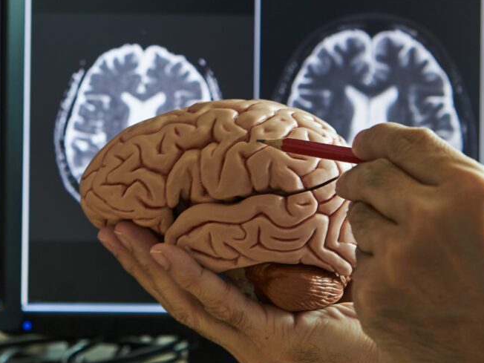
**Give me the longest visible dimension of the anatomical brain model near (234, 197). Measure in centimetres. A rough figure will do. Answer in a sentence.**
The true length of the anatomical brain model near (234, 197), not its pixel size, is 16 cm.

